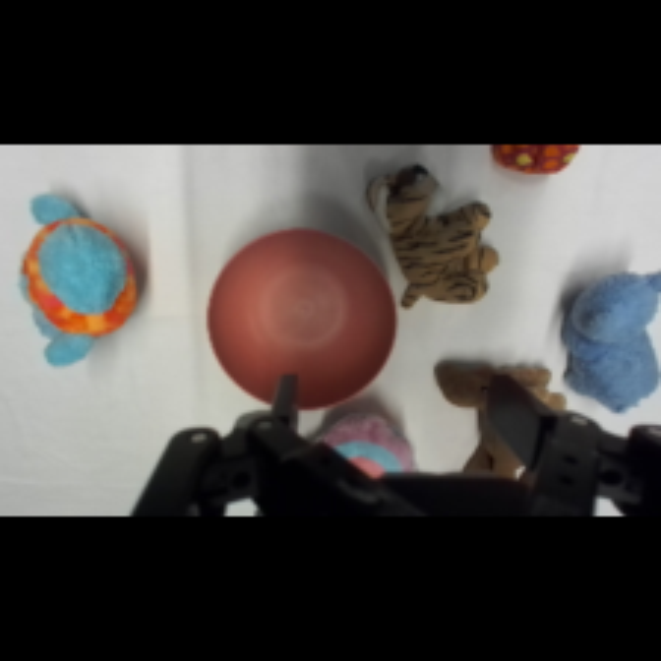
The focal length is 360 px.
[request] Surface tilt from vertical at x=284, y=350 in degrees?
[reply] 71
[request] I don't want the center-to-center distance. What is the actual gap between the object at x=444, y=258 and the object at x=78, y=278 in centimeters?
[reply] 21.7
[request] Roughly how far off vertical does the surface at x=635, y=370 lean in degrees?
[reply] 80
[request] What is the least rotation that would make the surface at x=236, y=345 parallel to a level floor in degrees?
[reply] 62
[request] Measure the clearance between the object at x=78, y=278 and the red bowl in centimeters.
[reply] 7.3
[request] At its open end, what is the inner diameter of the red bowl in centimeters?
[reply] 16.8
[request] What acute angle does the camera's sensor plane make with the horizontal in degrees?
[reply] 19
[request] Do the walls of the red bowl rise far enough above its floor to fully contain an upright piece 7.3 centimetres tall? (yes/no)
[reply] No.
